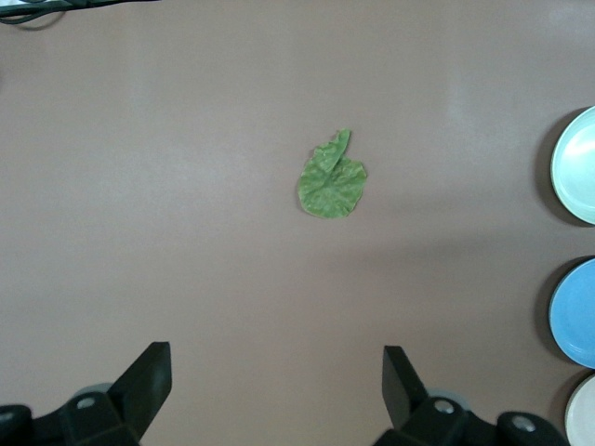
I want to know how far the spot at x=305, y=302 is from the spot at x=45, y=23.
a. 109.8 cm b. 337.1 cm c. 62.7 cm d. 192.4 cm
c
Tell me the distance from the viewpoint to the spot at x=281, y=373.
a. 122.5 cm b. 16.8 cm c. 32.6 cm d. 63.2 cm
d
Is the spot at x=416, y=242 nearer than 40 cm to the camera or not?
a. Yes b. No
b
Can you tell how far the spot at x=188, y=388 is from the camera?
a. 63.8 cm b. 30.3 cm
a
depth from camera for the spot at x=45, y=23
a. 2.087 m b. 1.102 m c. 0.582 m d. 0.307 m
c
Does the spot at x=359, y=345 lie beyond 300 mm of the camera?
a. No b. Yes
b
